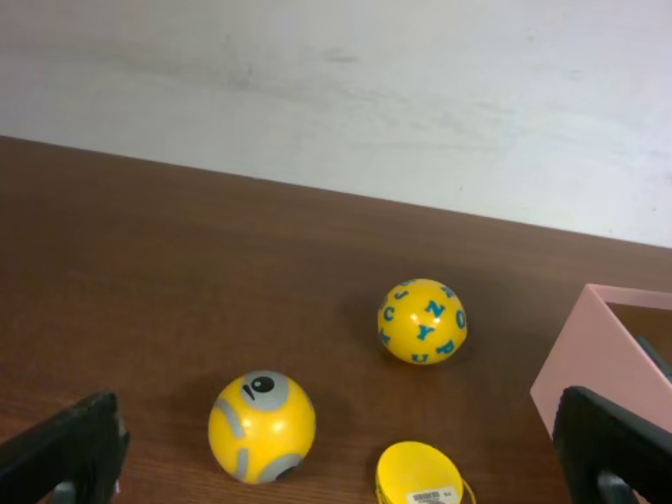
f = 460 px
**Question:** How far back from the lens is point (538,65)?
**Answer:** About 53 centimeters.

**Question:** Which one is more distant from the lens: point (237,374) or point (284,459)?
**Answer:** The farther one is point (237,374).

**Question:** Is point (451,136) in front of point (458,370), as seen from the camera? Return a boolean.
**Answer:** False

**Question:** Check whether the distance from the camera to point (42,94) is below 100 centimeters. Return a boolean.
**Answer:** True

**Question:** What's the camera depth reading for point (597,259)?
**Answer:** I'd say 56 centimeters.

**Question:** Calculate the distance from point (284,459) to point (237,374).
**Answer:** 10 centimeters

